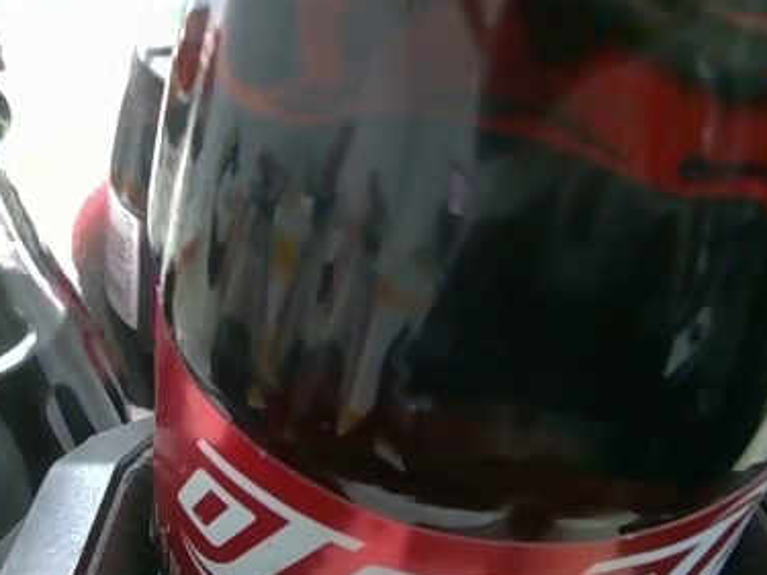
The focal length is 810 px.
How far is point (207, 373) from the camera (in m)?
0.06
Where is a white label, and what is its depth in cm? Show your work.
Location: (125, 230)
Endpoints: (122, 203), (122, 318)
Span in the image = 318 - 203 = 115 px
Physical span: about 2.5 cm
Depth = focal length * physical span / span in the image = 810 * 2.5 / 115 = 17.6 cm
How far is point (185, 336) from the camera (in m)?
0.06
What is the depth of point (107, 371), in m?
0.14
